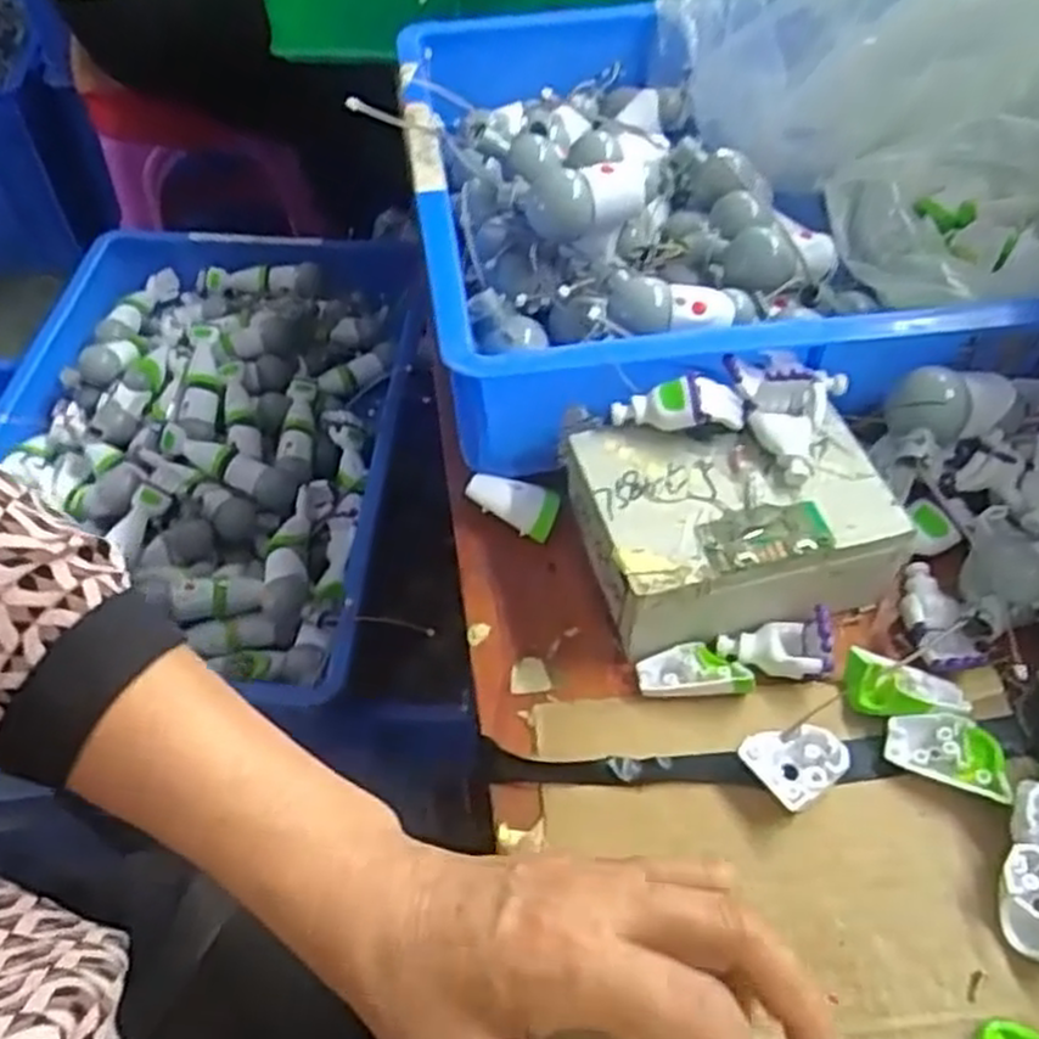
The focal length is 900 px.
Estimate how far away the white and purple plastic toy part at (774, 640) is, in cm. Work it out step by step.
Opposite edges: (715, 651), (830, 618)
Physical span ≈ 4.9 cm
Apparent span = sqrt((830 - 715)^2 + (651 - 618)^2) = 120 px
Depth = focal length * physical span / apparent span = 900 * 4.9 / 120 = 36.8 cm
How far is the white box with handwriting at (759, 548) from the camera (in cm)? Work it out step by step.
Opposite edges: (585, 551), (884, 482)
Physical span ≈ 13.6 cm
Apparent span = sqrt((884 - 585)^2 + (551 - 482)^2) = 307 px
Depth = focal length * physical span / apparent span = 900 * 13.6 / 307 = 39.9 cm
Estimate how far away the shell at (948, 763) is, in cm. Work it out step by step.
Opposite edges: (886, 726), (1008, 769)
Physical span ≈ 4.9 cm
Apparent span = sqrt((1008 - 886)^2 + (769 - 726)^2) = 129 px
Depth = focal length * physical span / apparent span = 900 * 4.9 / 129 = 34.2 cm
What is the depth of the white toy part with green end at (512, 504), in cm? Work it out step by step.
Opposite edges: (465, 488), (556, 520)
Physical span ≈ 4.6 cm
Apparent span = sqrt((556 - 465)^2 + (520 - 488)^2) = 96 px
Depth = focal length * physical span / apparent span = 900 * 4.6 / 96 = 43.1 cm
